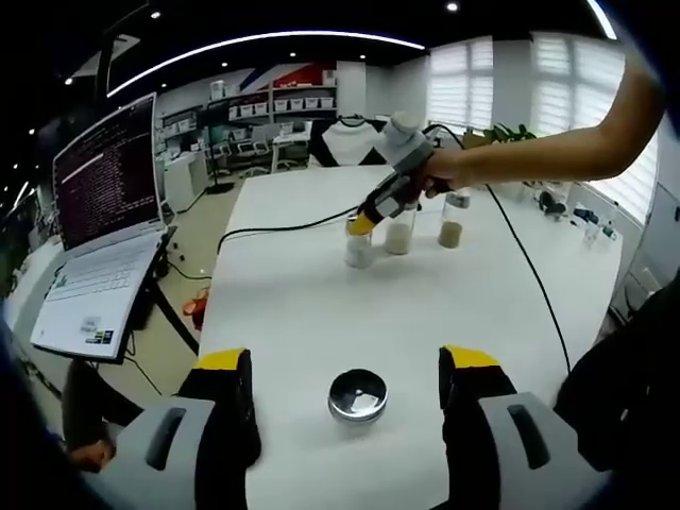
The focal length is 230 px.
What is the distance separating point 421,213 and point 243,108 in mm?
4814

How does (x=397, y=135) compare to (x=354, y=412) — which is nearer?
(x=354, y=412)

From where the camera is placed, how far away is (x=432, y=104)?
3.178m

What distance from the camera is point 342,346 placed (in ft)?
0.894

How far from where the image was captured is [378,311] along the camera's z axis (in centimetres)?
32.3

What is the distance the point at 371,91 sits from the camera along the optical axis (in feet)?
13.541

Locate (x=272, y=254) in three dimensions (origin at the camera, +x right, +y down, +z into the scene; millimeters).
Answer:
(-154, 3, 443)

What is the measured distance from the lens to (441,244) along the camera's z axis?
18.80 inches

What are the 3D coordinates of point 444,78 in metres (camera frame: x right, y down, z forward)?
(1.648, -2.967, 2.656)

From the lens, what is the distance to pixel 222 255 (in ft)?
1.430

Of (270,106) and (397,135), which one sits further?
(270,106)

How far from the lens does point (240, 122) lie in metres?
3.767

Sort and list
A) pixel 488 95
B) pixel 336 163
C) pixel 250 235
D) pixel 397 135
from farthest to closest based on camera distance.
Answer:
pixel 488 95
pixel 336 163
pixel 250 235
pixel 397 135

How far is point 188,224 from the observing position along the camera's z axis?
2245 millimetres

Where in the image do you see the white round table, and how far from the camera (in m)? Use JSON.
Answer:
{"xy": [319, 308], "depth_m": 0.328}

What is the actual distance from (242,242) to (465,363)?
1.637 feet

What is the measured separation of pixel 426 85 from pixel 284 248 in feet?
14.512

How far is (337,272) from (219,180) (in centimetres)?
427.7
